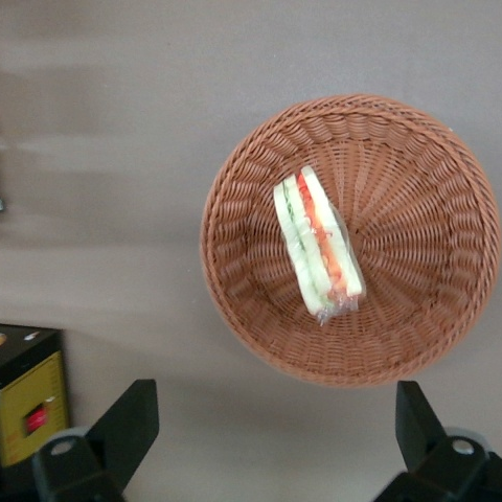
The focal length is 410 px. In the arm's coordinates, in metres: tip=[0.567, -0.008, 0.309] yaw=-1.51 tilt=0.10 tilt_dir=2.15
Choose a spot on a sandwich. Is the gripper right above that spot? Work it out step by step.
Sandwich: pixel (317, 249)
Spot straight below the gripper: (313, 272)
Gap right in the image ≈ 0.003 m
Gap up in the image ≈ 0.017 m
Image right, in the arm's axes = (cos(yaw), sin(yaw)) = (cos(-1.51), sin(-1.51)) = (0.061, -0.998)
Image up, in the arm's axes = (-sin(yaw), cos(yaw)) = (0.998, 0.061)
Move = gap right * image right + gap up * image up = 0.003 * (0.061, -0.998) + 0.017 * (0.998, 0.061) = (0.017, -0.002) m
Target = tip + move = (0.567, -0.008) + (0.017, -0.002) = (0.584, -0.010) m
Length of the move = sqrt(0.017^2 + (-0.002)^2) = 0.017 m
Lined up (within 0.02 m)? 0.017 < 0.02, so yes
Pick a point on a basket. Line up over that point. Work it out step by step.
Basket: pixel (423, 188)
Spot straight below the gripper: (313, 272)
Gap right in the image ≈ 0.107 m
Gap up in the image ≈ 0.064 m
Image right, in the arm's axes = (cos(yaw), sin(yaw)) = (cos(-1.51), sin(-1.51)) = (0.061, -0.998)
Image up, in the arm's axes = (-sin(yaw), cos(yaw)) = (0.998, 0.061)
Move = gap right * image right + gap up * image up = 0.107 * (0.061, -0.998) + 0.064 * (0.998, 0.061) = (0.070, -0.103) m
Target = tip + move = (0.567, -0.008) + (0.070, -0.103) = (0.637, -0.111) m
Length of the move = sqrt(0.070^2 + (-0.103)^2) = 0.125 m
Lined up to begin with (within 0.02 m)? 0.125 >= 0.02, so no
